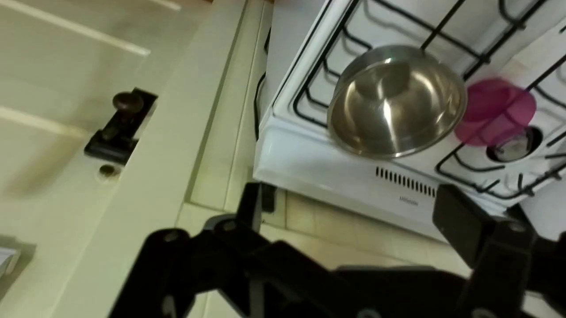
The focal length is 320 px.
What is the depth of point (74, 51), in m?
0.81
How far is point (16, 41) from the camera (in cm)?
76.4
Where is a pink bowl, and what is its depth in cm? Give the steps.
Position in the image: (495, 110)
Edges: (486, 146), (507, 81)
Size in the image = sqrt((507 - 486)**2 + (146 - 81)**2) = 68 px
Physical size ~ 10.5 cm
Depth = focal length * physical size / size in the image = 320 * 10.5 / 68 = 49.4 cm
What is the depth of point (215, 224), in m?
0.12
